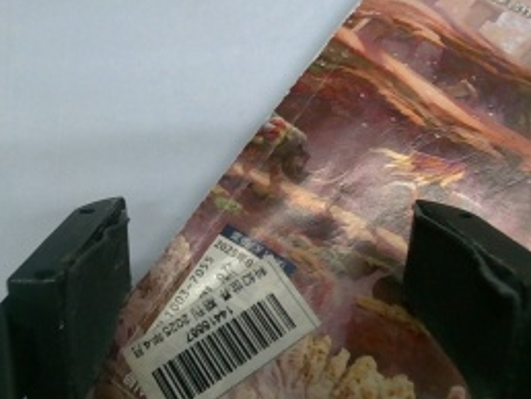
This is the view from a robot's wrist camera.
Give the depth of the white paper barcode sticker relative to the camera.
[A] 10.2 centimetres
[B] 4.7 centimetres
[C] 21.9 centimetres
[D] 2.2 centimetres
A
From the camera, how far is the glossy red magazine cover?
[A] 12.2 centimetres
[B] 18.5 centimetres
A
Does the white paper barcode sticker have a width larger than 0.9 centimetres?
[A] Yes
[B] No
A
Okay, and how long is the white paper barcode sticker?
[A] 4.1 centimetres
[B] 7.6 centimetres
A
